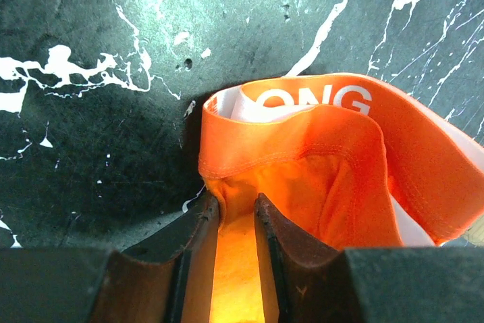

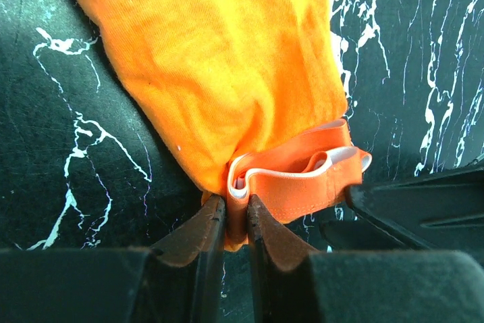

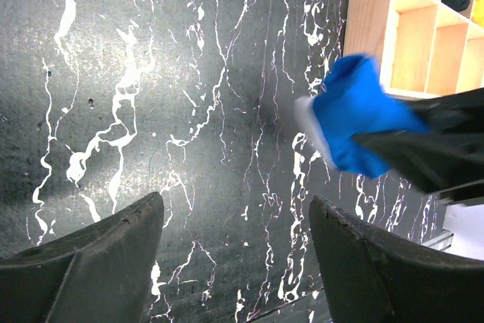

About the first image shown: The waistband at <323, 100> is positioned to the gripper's right.
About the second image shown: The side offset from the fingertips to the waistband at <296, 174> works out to 30mm to the right.
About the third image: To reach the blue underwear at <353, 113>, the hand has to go right.
